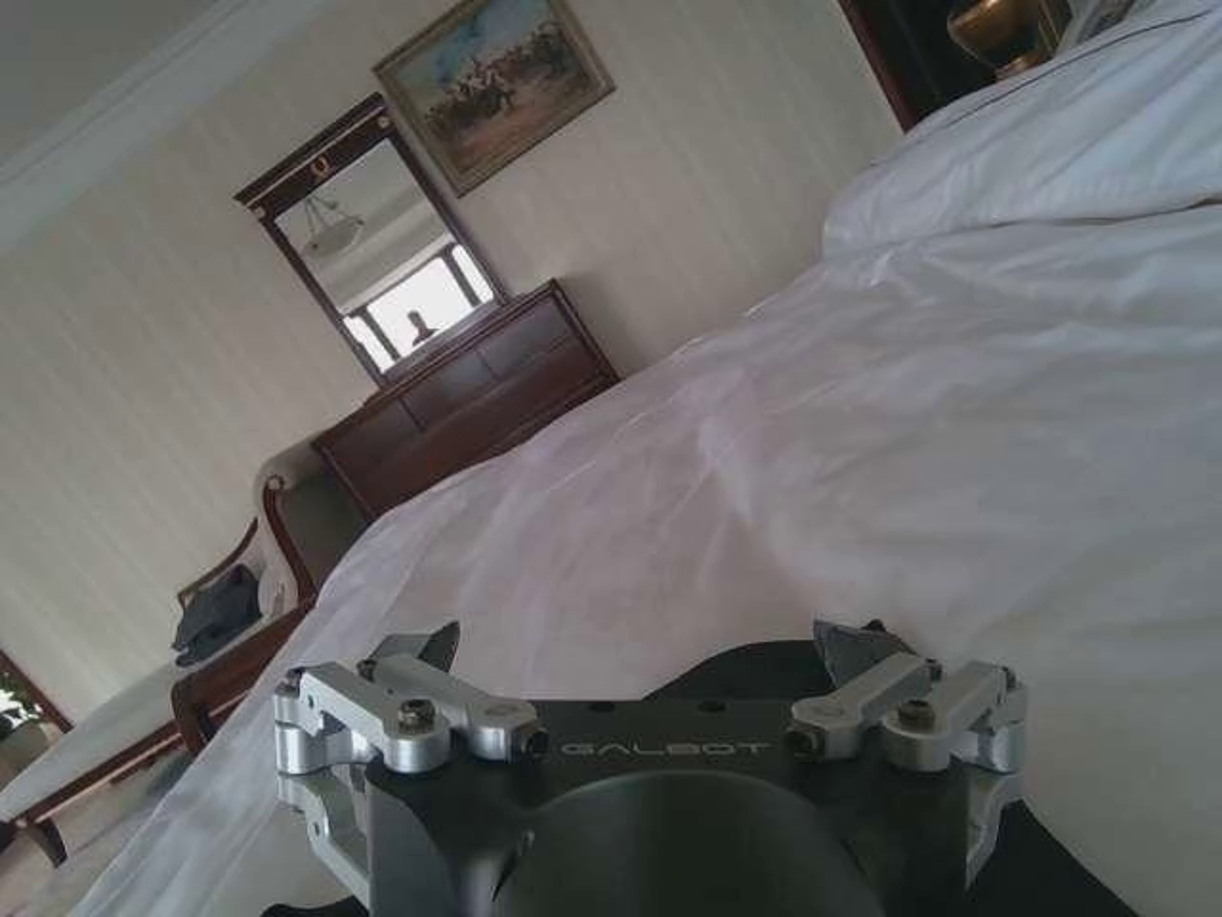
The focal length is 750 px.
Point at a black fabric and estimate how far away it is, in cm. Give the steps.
Location: (222, 610)
Edges: (173, 647), (256, 586)
Size in pixels = sqrt((256 - 173)^2 + (647 - 586)^2) = 103 px
True size ≈ 42.3 cm
Depth = focal length * true size / size in pixels = 750 * 42.3 / 103 = 308.0 cm
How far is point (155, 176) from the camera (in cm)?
313.4
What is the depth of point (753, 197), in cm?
320.2
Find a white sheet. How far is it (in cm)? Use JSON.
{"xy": [957, 438], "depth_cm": 44.1}
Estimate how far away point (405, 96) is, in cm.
307.1
